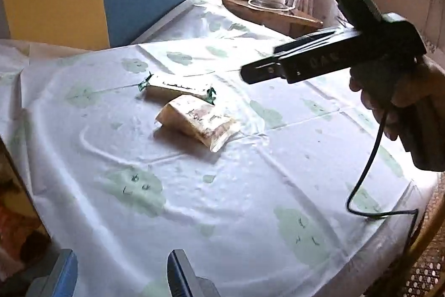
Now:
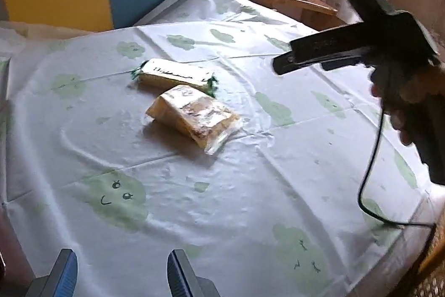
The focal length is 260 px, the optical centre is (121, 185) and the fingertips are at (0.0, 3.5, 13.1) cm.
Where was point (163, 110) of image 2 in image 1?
[171, 116]
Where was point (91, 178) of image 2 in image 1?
[112, 174]
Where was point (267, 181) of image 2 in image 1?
[265, 173]
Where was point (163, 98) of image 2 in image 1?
[171, 105]
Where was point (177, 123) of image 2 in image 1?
[184, 127]
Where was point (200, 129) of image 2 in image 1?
[205, 131]
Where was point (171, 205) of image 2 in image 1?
[184, 193]
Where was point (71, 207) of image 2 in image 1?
[96, 197]
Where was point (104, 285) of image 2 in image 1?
[130, 263]
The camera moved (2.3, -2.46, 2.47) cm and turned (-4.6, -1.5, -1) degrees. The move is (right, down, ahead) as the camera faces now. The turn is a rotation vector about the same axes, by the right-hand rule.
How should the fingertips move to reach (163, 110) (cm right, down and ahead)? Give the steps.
Match in image 1: (171, 116)
Lens distortion: small
Corrected for the turn = (171, 116) rotated by (4.6, 1.5, 1) degrees = (181, 94)
Parallax in x = 181 - 163 = 18 px
Pixels from centre = 181 - 121 = 60 px
Depth = (focal length * move right - pixels from centre * move ahead) / parallax = (260 * 2.3 - 60 * 2.47) / 18 = (598 - 148.2) / 18 = 449.8 / 18 = 25.0 cm
Right of the camera: about 4.2 cm
Down from the camera: about -7.5 cm
Offset = (right, down, depth) - fingertips = (4.2, -7.5, 25.0) - (0.0, 3.5, 13.1) = (4.2, -11.0, 11.9) cm
Would the fingertips close on that exact spot? no
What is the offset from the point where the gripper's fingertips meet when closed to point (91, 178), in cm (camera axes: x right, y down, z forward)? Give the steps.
Match in image 1: (112, 174)
Lens distortion: small
Corrected for the turn = (112, 174) rotated by (4.6, 1.5, 1) degrees = (119, 153)
Parallax in x = 119 - 91 = 28 px
Pixels from centre = 119 - 121 = -2 px
Depth = (focal length * move right - pixels from centre * move ahead) / parallax = (260 * 2.3 - (-2) * 2.47) / 28 = (598 - (-4.94)) / 28 = 602.94 / 28 = 21.5 cm
Right of the camera = (x - centre x) * depth / focal length = (91 - 121) * 21.5 / 260 = -2.5 cm
Down from the camera = (y - centre y) * depth / focal length = (178 - 185) * 21.5 / 260 = -0.6 cm
Offset = (right, down, depth) - fingertips = (-2.5, -0.6, 21.5) - (0.0, 3.5, 13.1) = (-2.5, -4.1, 8.4) cm
Would the fingertips close on that exact spot? no
